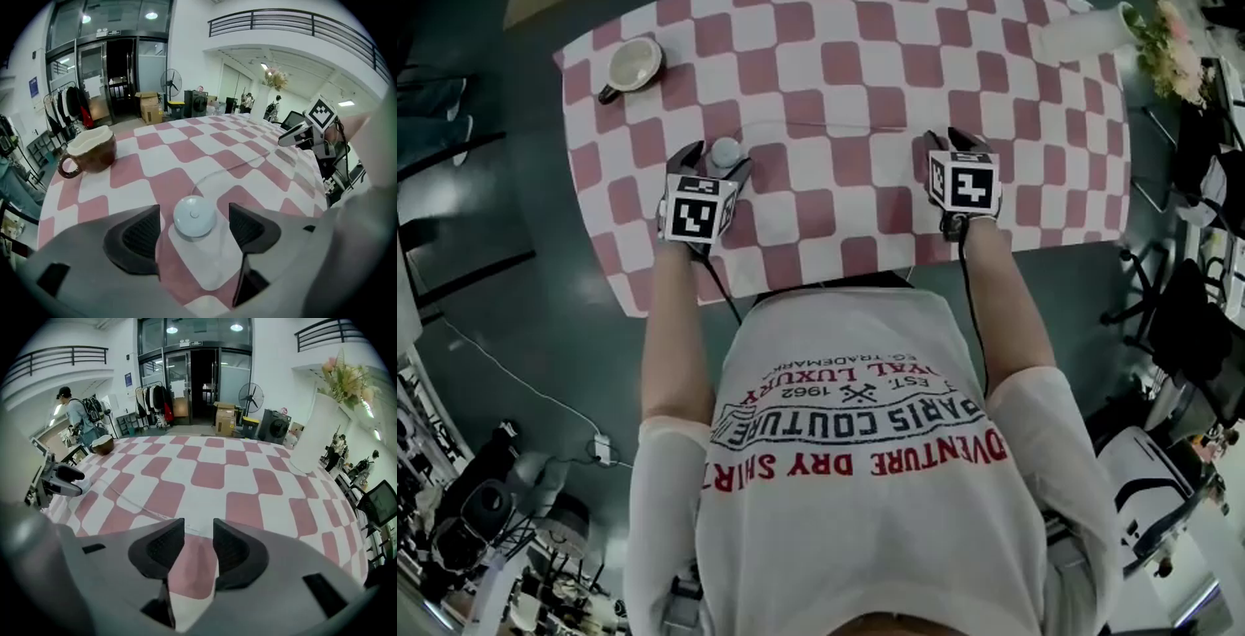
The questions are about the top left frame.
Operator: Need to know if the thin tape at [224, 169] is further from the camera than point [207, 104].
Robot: No
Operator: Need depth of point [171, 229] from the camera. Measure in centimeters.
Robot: About 9.5 cm
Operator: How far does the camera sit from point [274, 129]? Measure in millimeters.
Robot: About 471 mm
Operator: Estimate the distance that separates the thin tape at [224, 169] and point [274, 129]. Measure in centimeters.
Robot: About 56.2 cm
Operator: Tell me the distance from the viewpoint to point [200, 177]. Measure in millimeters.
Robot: About 159 mm
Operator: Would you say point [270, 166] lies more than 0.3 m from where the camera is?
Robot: No
